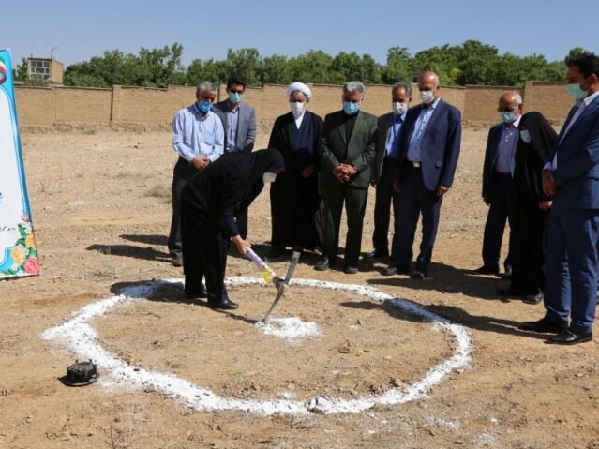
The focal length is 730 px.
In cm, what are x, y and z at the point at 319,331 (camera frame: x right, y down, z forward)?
(16, 90, 610)

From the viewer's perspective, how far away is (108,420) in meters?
4.36

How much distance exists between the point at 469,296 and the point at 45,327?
4056mm

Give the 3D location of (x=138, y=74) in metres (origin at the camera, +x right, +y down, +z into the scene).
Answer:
(-9.58, -8.91, 42.66)

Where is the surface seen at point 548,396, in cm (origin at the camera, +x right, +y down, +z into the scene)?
(166, 115, 493)

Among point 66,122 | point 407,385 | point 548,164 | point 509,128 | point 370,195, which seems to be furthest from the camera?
point 66,122

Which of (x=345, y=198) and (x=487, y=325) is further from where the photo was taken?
(x=345, y=198)

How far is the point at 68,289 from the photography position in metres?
7.03

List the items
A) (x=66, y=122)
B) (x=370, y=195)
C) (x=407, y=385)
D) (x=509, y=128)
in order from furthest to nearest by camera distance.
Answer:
(x=66, y=122) > (x=370, y=195) > (x=509, y=128) > (x=407, y=385)

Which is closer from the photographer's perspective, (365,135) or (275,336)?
(275,336)

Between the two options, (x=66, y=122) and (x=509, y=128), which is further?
(x=66, y=122)

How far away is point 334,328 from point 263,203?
6.30 m

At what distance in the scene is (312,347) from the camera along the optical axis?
18.8 feet

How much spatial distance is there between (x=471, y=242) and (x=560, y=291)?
3674mm

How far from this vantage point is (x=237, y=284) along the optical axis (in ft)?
24.5

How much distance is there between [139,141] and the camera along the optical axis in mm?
25745

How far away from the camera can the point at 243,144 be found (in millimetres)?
8534

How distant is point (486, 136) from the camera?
29172mm

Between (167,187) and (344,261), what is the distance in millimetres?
6402

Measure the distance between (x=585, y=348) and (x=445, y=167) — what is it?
8.16ft

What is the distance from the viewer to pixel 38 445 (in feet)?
13.3

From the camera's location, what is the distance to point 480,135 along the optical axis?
29.8m

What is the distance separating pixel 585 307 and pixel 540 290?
55.4 inches
